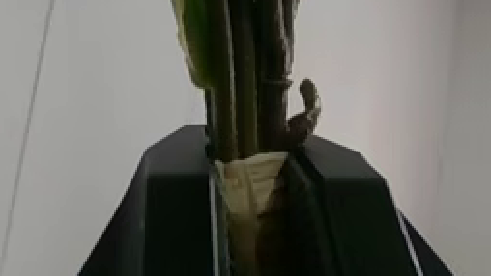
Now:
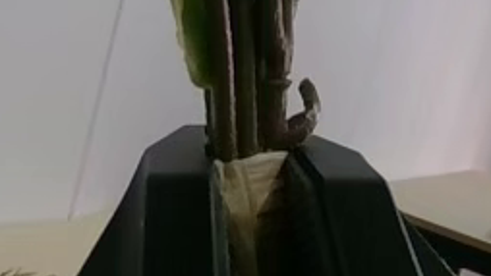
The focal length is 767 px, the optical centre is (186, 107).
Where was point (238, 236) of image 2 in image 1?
on the gripper
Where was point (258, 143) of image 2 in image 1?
on the gripper
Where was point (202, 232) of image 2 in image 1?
on the gripper
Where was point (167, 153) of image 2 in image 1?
on the gripper
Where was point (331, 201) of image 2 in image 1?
on the gripper
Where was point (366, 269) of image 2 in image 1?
on the gripper
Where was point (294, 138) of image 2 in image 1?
on the gripper
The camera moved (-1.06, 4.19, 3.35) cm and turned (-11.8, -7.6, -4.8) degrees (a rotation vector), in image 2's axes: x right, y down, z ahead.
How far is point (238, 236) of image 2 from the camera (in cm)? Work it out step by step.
Same point in image 1: it moves with the camera, so can't triangulate
Estimated depth: about 8.5 cm
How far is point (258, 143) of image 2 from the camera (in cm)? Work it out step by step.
Same point in image 1: it moves with the camera, so can't triangulate
Estimated depth: about 9.1 cm
